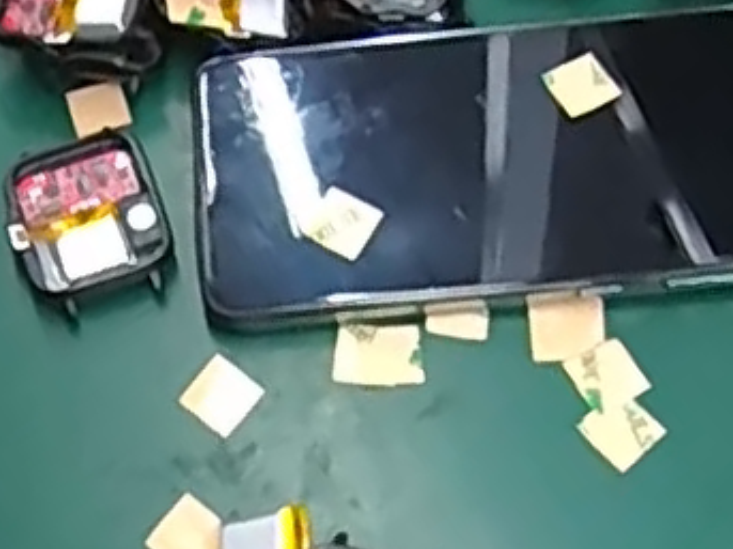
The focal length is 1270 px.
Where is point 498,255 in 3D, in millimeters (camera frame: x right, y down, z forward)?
(32, -5, 315)

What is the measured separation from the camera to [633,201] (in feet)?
1.053

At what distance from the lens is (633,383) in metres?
0.313

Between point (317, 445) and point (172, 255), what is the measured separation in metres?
0.060

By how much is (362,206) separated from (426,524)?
0.261ft

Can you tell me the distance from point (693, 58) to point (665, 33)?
0.035ft

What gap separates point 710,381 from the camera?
314 millimetres

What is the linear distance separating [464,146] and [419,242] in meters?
0.029

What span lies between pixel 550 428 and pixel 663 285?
0.145ft

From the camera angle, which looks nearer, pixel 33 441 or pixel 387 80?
pixel 33 441

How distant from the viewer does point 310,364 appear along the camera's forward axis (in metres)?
0.313

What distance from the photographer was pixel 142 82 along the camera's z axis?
34.5 cm

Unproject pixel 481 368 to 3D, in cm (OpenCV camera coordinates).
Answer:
(2.8, 2.3, 31.5)

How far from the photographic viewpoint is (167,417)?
0.308 meters

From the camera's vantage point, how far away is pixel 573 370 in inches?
12.36

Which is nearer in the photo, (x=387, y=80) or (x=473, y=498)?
(x=473, y=498)

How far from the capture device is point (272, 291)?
315 millimetres

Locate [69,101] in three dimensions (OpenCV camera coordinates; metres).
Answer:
(-0.082, -0.048, 0.347)

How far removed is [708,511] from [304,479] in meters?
0.093

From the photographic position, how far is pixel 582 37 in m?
0.341

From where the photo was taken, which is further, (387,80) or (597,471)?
(387,80)
